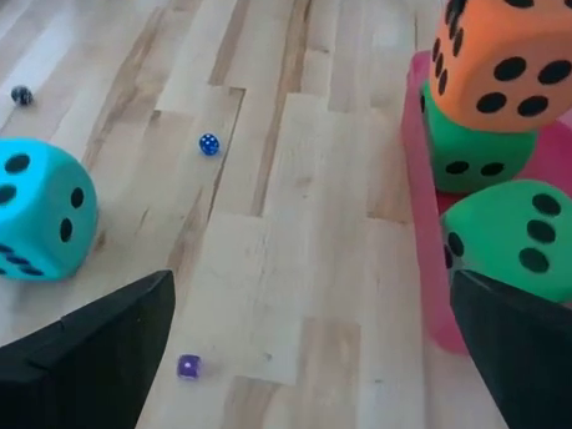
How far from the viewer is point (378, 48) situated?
1.528ft

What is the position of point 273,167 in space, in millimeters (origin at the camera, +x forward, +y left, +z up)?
(371, 12, 43)

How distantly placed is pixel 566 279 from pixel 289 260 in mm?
181

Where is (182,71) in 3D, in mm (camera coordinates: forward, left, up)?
(440, 114, 157)

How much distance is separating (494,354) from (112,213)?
32.0 cm

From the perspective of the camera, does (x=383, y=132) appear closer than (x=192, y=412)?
No

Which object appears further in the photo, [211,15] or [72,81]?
[211,15]

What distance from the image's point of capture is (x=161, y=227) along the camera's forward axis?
335 mm

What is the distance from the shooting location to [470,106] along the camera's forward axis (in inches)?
10.14

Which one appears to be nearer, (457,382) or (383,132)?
(457,382)

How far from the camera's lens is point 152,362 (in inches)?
3.62

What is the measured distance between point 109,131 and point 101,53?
0.128 metres

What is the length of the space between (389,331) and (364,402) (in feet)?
0.173

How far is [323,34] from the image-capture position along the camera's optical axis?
477mm

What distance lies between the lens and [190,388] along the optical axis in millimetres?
269

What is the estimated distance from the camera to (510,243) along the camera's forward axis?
0.784ft

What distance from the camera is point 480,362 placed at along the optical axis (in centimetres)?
9.6

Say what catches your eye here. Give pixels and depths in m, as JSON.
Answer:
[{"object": "orange die", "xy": [519, 55], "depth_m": 0.226}, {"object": "mat", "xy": [433, 286], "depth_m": 0.273}]
